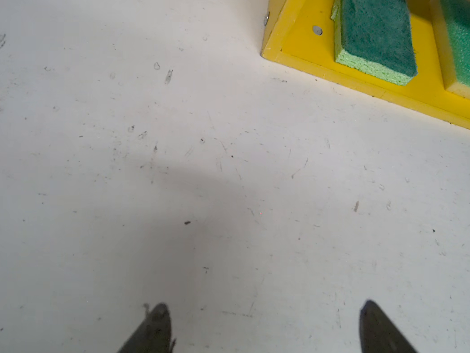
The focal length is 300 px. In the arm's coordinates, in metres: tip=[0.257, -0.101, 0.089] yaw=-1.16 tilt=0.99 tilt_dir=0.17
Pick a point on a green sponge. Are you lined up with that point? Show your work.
Green sponge: pixel (369, 11)
Where the gripper would land if lowered straight down: (213, 312)
Error right in the image ≈ 0.113 m
Error up in the image ≈ 0.217 m
Image right, in the arm's axes = (cos(yaw), sin(yaw)) = (cos(-1.16), sin(-1.16)) = (0.399, -0.917)
Image up, in the arm's axes = (-sin(yaw), cos(yaw)) = (0.917, 0.399)
Move = error right × image right + error up × image up = 0.113 × (0.399, -0.917) + 0.217 × (0.917, 0.399) = (0.244, -0.017) m
New position = tip + move = (0.257, -0.101) + (0.244, -0.017) = (0.501, -0.118) m
Length of the move = √(0.244² + (-0.017)²) = 0.245 m
Lined up (within 0.02 m)? 0.245 ≥ 0.02, so no
